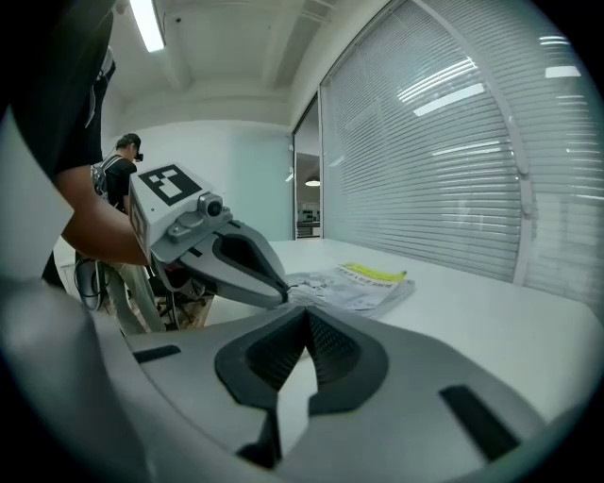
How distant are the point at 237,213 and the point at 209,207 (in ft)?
5.667

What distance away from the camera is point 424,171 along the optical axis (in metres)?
0.396

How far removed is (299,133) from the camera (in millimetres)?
1735

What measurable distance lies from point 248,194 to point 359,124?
1.459m

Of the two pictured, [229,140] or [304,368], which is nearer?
[304,368]

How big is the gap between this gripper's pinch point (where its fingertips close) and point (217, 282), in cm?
7.3

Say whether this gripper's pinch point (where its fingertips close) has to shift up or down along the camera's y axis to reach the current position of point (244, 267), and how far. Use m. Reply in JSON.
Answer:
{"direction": "up", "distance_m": 0.025}

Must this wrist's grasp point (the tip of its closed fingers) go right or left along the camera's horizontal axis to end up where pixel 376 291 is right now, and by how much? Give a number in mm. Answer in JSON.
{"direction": "right", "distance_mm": 129}

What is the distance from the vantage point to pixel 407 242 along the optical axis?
494 mm

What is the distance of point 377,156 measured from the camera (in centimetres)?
58.1

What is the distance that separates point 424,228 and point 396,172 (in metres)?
0.259

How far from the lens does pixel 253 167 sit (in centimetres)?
166.2

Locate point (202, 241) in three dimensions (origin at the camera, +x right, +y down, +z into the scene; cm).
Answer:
(-10.8, 0.3, 13.0)

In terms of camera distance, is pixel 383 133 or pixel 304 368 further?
pixel 383 133

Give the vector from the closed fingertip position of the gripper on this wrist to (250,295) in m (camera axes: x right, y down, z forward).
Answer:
(-0.043, -0.001, 0.013)

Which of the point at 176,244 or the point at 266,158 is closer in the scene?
the point at 176,244

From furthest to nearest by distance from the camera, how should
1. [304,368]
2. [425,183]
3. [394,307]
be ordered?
[425,183] > [394,307] > [304,368]

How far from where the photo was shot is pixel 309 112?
1.310 metres

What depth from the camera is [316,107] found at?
1210mm

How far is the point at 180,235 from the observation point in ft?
0.362

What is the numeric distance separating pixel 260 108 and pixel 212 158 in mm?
1000

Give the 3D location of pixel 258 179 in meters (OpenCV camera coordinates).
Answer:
(-0.609, -0.758, 1.704)

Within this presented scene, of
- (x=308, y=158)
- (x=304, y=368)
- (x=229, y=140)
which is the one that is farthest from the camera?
(x=308, y=158)

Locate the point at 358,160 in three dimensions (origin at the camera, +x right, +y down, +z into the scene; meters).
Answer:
(0.292, -0.433, 0.709)

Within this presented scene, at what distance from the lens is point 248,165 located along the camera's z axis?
163.8cm

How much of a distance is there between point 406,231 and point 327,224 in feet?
2.030

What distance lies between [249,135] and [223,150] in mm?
404
